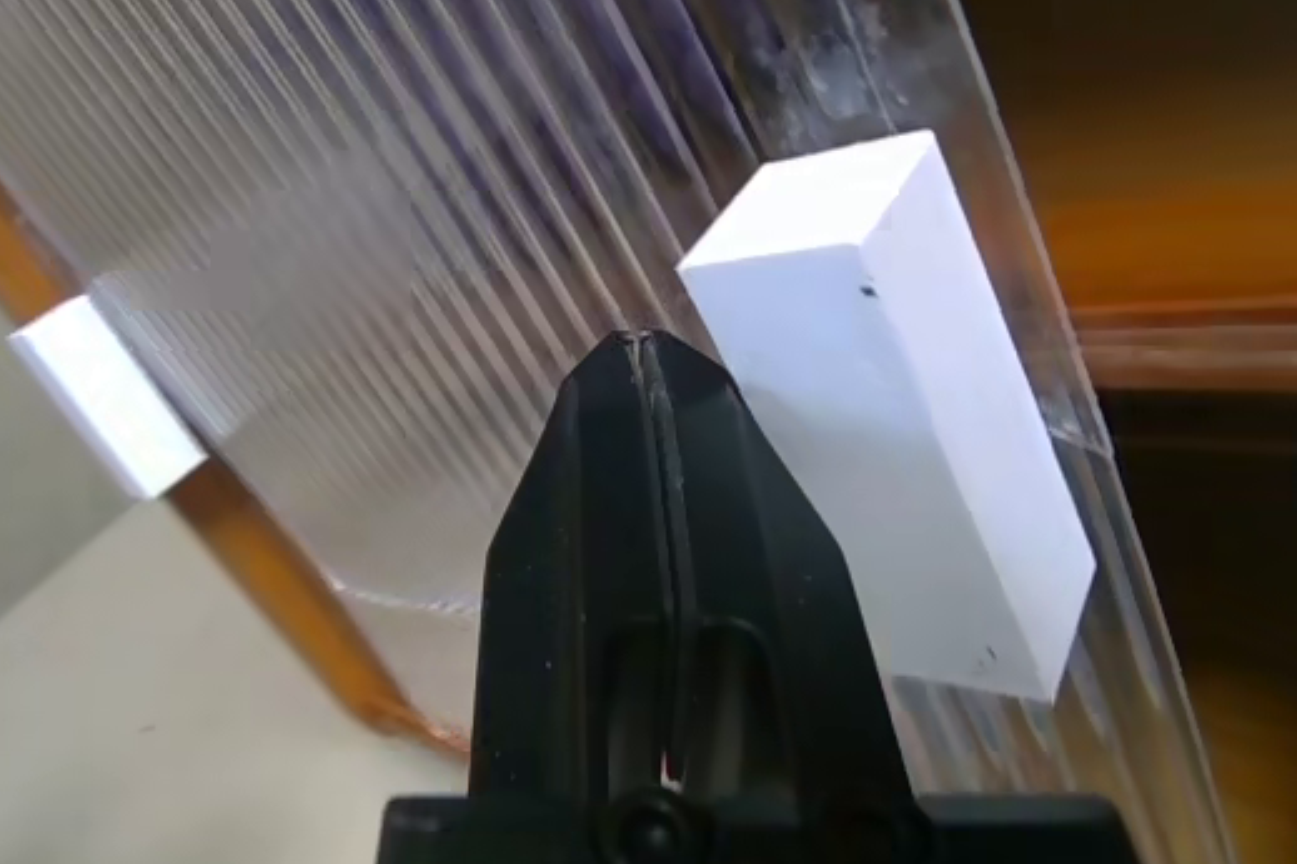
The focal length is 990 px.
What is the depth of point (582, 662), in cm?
6.9
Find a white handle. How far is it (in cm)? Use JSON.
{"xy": [890, 394], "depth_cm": 8.9}
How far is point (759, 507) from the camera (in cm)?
7.8
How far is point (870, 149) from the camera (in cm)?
9.4
